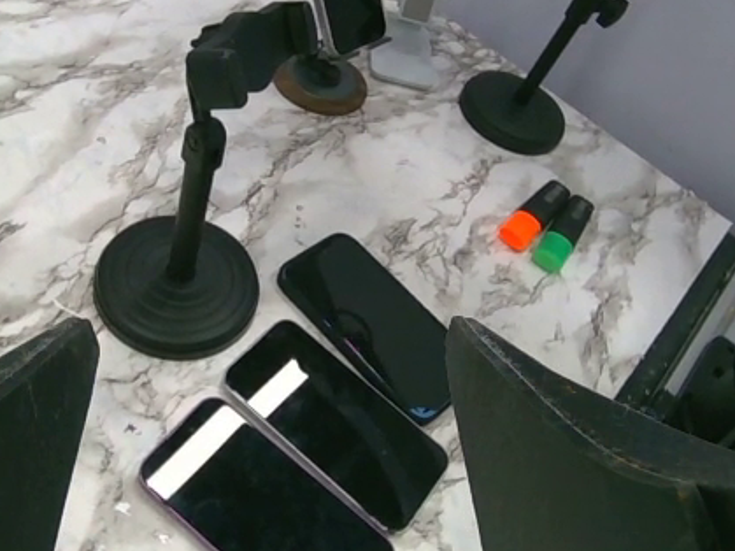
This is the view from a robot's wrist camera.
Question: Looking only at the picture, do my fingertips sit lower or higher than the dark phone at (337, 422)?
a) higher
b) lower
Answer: a)

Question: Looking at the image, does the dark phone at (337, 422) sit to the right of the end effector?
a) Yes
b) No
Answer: a)

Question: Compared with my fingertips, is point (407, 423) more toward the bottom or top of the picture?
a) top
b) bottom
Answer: b)

